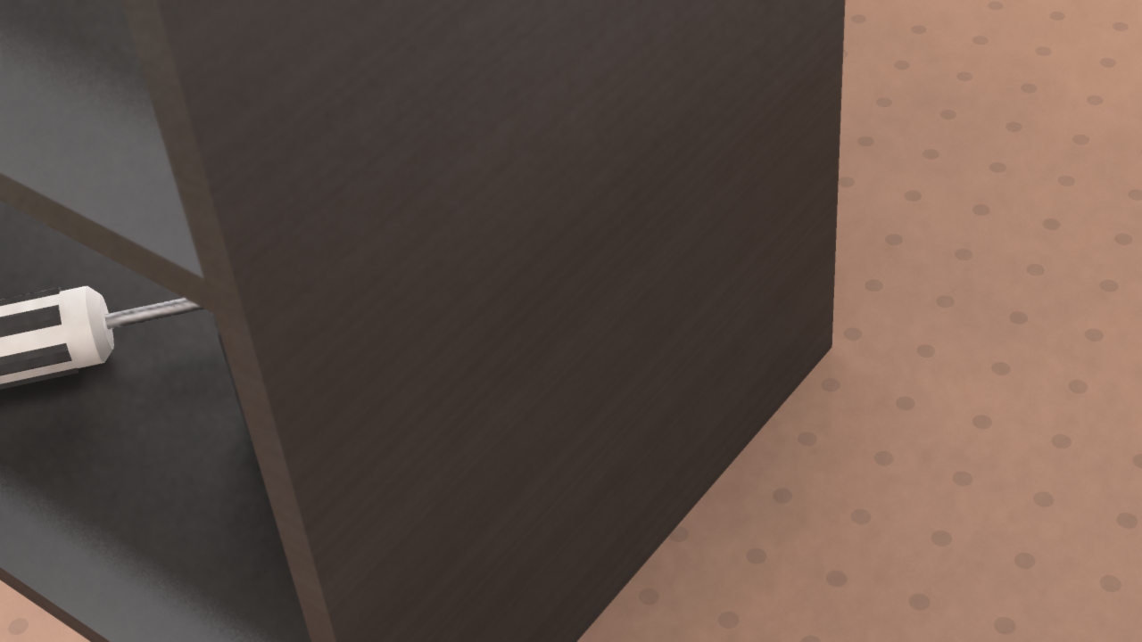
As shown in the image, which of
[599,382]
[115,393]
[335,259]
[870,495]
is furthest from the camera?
[115,393]

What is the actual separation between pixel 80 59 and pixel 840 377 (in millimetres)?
230

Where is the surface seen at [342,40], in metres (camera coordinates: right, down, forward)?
(-0.034, -0.042, 0.268)

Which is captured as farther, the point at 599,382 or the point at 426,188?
the point at 599,382

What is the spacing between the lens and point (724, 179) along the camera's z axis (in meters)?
0.392

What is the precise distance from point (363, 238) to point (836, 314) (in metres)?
0.228

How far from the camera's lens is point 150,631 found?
42.4 cm

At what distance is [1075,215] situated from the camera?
1.687ft

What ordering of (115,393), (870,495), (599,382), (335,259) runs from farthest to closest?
(115,393)
(870,495)
(599,382)
(335,259)

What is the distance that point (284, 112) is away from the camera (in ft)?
0.865

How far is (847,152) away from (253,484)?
0.678 feet

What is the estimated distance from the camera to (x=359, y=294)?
0.297m

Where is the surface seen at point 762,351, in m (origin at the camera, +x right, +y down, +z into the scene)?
(0.047, 0.008, 0.446)

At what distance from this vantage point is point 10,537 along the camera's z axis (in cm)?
44.8

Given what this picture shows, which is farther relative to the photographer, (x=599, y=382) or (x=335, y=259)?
(x=599, y=382)

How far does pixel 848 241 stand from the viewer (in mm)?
514

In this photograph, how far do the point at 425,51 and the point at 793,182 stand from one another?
0.511ft

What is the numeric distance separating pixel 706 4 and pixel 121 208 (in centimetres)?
12.6

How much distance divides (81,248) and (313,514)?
242 mm

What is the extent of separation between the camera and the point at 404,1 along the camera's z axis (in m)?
0.277

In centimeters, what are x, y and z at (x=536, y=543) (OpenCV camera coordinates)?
(-0.7, 4.7, 38.5)

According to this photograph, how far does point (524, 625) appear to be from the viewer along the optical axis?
1.297ft

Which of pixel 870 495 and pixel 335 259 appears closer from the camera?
pixel 335 259
